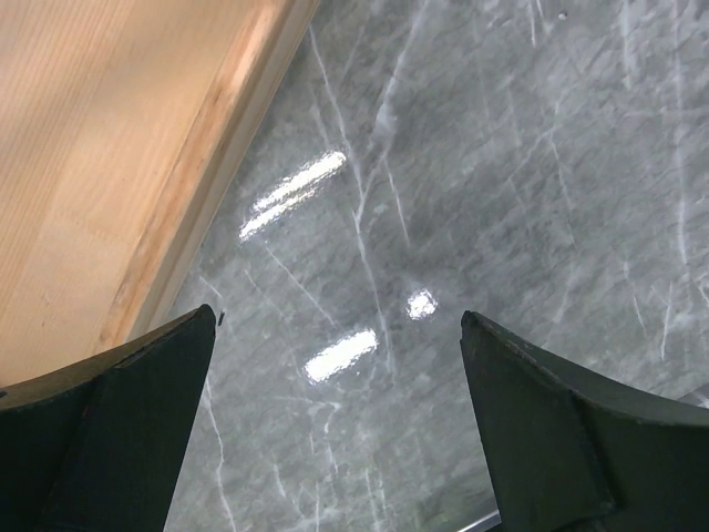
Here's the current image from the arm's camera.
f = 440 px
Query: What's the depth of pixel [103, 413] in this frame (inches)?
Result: Estimated at 3.4 inches.
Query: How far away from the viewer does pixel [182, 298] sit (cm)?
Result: Close to 29.6 centimetres.
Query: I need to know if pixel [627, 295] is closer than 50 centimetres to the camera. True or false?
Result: true
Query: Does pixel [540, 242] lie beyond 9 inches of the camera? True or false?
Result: true
